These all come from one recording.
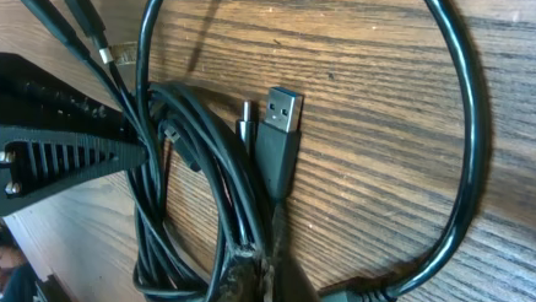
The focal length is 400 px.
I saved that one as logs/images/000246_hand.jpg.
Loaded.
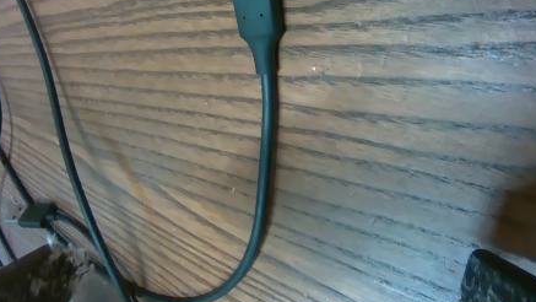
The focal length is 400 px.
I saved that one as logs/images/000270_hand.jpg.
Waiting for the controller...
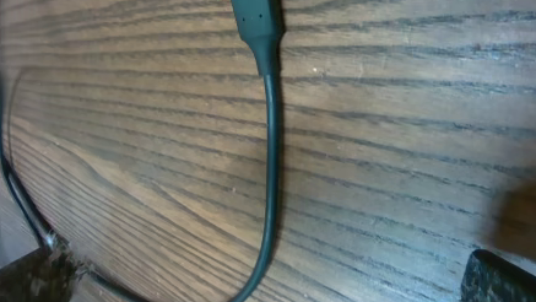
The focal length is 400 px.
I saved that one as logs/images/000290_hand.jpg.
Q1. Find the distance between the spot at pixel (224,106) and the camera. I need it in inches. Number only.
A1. 5.7

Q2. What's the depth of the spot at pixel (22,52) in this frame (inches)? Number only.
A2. 9.0

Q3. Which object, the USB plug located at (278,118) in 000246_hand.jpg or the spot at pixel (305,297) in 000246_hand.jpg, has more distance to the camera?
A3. USB plug located at (278,118) in 000246_hand.jpg

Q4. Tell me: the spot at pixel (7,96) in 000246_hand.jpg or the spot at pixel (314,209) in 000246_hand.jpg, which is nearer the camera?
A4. spot at pixel (314,209) in 000246_hand.jpg

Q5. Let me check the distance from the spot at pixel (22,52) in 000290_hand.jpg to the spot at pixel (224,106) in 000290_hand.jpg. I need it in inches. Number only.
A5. 6.2

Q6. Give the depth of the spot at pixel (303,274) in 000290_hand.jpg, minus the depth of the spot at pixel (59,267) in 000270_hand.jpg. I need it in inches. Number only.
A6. 2.1

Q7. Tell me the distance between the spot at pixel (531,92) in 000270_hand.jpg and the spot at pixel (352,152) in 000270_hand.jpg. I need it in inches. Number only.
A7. 1.9

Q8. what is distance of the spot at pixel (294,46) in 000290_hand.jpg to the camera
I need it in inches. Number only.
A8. 4.8

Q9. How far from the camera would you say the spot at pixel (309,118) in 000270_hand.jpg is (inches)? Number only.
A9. 5.0

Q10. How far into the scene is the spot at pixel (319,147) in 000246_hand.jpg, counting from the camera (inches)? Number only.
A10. 5.2

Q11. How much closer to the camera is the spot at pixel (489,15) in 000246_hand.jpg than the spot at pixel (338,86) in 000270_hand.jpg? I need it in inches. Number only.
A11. 1.2

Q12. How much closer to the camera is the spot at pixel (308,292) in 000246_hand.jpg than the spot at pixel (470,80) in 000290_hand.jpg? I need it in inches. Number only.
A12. 0.9

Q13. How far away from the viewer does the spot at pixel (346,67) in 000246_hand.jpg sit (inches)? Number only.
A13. 4.6

